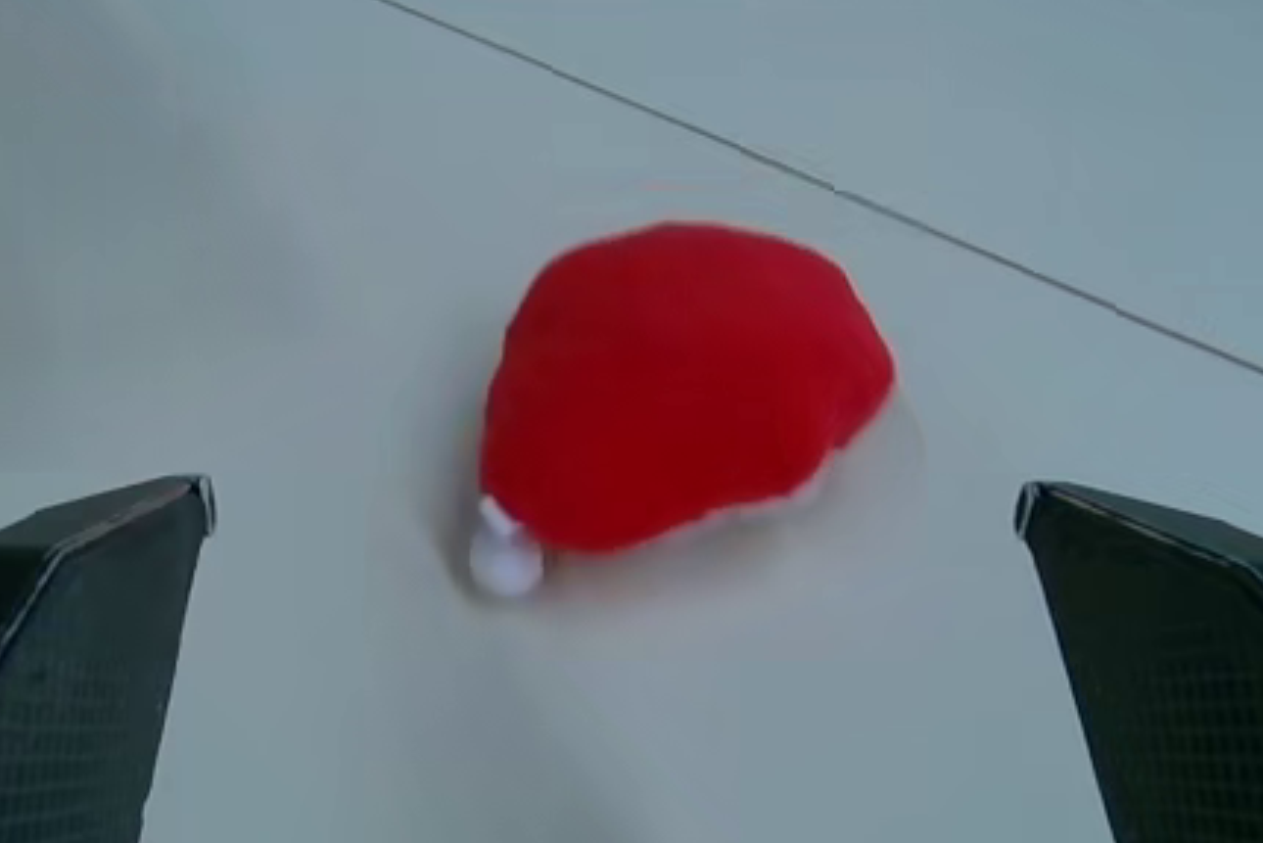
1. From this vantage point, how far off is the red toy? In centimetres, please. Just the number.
17
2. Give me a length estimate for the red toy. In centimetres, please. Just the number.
7
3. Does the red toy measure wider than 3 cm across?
yes
